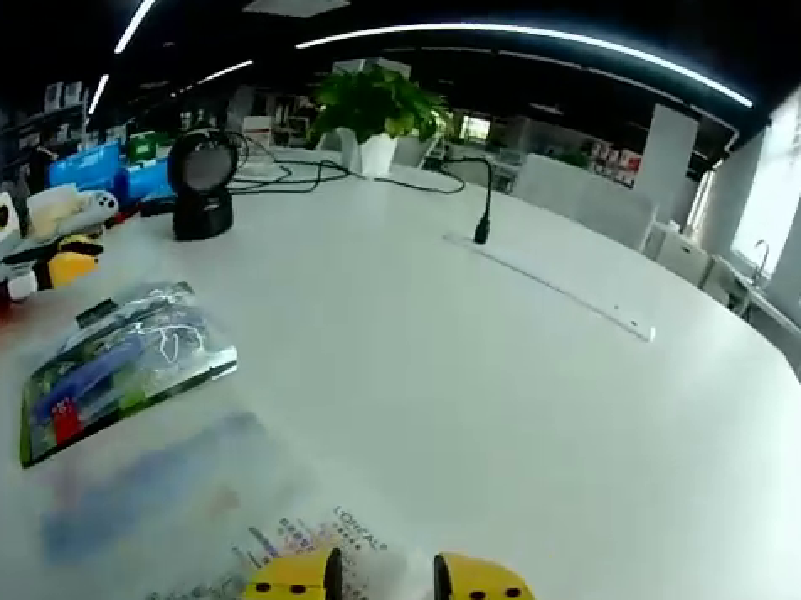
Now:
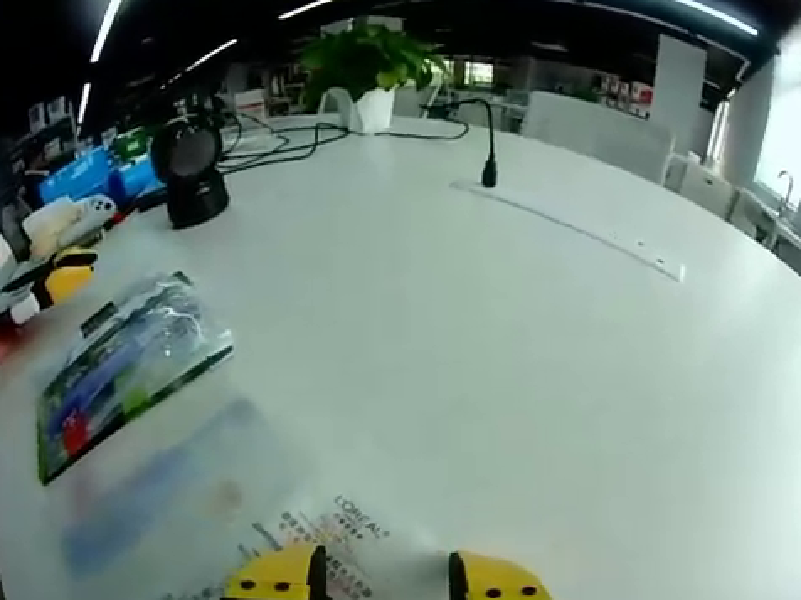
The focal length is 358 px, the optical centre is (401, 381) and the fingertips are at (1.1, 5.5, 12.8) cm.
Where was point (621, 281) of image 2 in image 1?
[595, 340]
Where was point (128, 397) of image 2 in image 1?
[126, 394]
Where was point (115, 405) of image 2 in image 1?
[111, 400]
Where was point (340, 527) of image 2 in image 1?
[338, 536]
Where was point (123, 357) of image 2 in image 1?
[123, 354]
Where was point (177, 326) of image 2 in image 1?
[180, 334]
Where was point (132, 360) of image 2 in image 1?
[132, 359]
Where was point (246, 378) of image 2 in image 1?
[247, 392]
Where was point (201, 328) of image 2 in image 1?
[203, 340]
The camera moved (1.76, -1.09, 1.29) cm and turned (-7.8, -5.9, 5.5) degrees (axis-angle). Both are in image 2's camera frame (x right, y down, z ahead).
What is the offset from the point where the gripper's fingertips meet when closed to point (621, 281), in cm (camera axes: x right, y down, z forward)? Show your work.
In image 1: (595, 340)
Lens distortion: too large to triangulate
Depth by eye ≈ 25.6 cm
Right of the camera ≈ 18.9 cm
Down from the camera ≈ -8.6 cm
Offset = (right, down, depth) − fingertips = (18.9, -8.6, 25.6) − (1.1, 5.5, 12.8) = (17.8, -14.1, 12.8) cm
Would closing now pinch that exact spot? no
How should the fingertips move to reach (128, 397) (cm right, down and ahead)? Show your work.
In image 1: (126, 394)
Lens distortion: too large to triangulate
Depth by eye ≈ 16.0 cm
Right of the camera ≈ -15.5 cm
Down from the camera ≈ 0.9 cm
Offset = (right, down, depth) − fingertips = (-15.5, 0.9, 16.0) − (1.1, 5.5, 12.8) = (-16.6, -4.6, 3.2) cm
Would closing now pinch that exact spot? no
